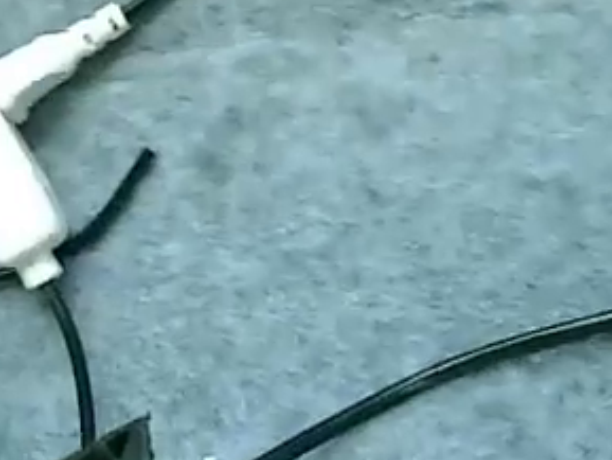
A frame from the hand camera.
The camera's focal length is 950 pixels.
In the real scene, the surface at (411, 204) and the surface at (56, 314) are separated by 9.3 cm, point to point.
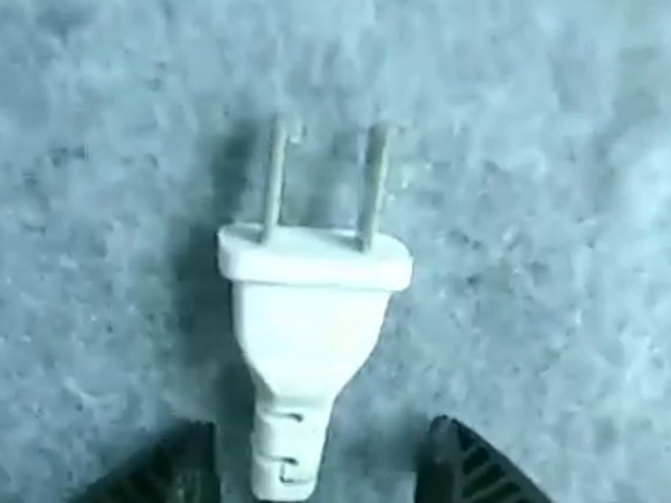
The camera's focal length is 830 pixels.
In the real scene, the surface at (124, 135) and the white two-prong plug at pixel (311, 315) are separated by 4.0 cm, point to point.
